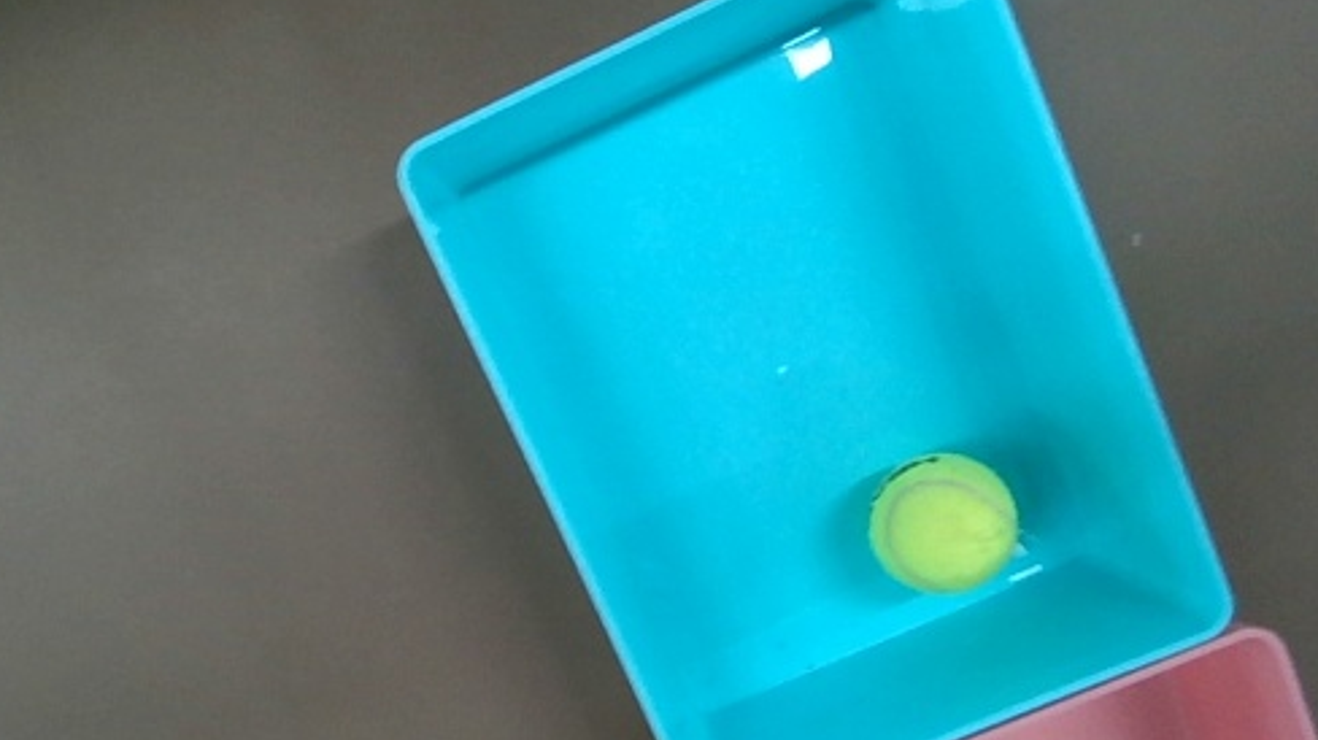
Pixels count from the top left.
quick one: in the image, would the yellow-green tennis ball go down or up to get to the blue bin seen at column 768, row 255?
up
Fingers open to 1.8 inches. Is the yellow-green tennis ball narrow enough for them?
no
Which way should someone move the yellow-green tennis ball so it appears centred left-to-right in the photo, with the camera unchanged?
left
